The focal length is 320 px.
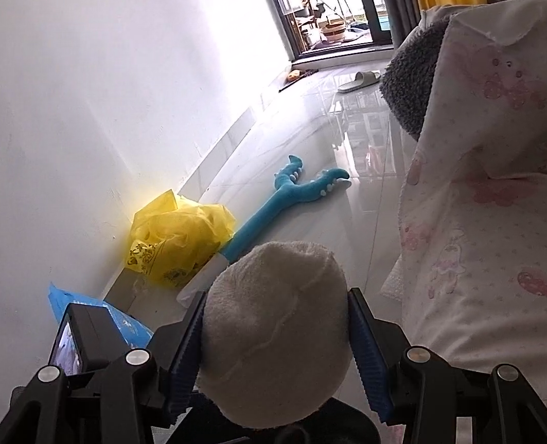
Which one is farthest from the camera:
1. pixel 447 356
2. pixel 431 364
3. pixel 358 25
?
pixel 358 25

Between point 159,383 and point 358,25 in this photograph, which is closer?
point 159,383

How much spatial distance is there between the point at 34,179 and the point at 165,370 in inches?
33.37

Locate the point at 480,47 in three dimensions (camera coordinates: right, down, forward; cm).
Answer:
(15.2, -12.7, 16.8)

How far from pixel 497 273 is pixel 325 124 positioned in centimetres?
124.7

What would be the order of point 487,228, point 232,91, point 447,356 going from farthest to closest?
point 232,91 → point 487,228 → point 447,356

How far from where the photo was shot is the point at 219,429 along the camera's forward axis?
34.9 cm

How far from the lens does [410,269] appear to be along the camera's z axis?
306 millimetres

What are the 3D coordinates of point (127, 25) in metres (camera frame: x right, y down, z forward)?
(-0.514, -0.681, 0.861)

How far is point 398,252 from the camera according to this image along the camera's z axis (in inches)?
28.82

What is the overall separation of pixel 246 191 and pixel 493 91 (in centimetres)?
102.2

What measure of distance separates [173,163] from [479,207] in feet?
3.50

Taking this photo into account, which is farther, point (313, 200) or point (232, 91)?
point (232, 91)

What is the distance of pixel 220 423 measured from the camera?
1.154ft

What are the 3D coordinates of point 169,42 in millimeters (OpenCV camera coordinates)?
(-410, -698, 1049)

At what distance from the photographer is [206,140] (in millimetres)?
1277

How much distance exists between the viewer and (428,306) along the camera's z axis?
22.5 cm

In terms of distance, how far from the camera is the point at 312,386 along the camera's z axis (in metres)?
0.10

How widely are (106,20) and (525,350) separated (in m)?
1.21

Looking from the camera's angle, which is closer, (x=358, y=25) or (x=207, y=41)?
(x=207, y=41)

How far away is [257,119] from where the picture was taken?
161.0 cm

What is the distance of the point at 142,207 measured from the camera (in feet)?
3.27

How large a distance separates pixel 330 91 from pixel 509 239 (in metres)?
1.58
